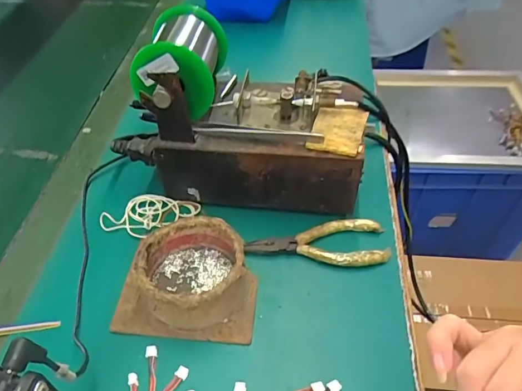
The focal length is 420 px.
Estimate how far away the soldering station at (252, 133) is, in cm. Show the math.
Edges: (113, 140), (364, 162)
Real size across the line of sight: about 23.1 cm
Apparent size = sqrt((364 - 113)^2 + (162 - 140)^2) = 252 px
Distance = focal length * real size / apparent size = 420 * 23.1 / 252 = 38.5 cm
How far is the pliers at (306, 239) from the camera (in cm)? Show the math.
Edges: (244, 248), (389, 249)
Real size across the line of sight: about 12.7 cm
Apparent size = sqrt((389 - 244)^2 + (249 - 248)^2) = 145 px
Distance = focal length * real size / apparent size = 420 * 12.7 / 145 = 36.8 cm
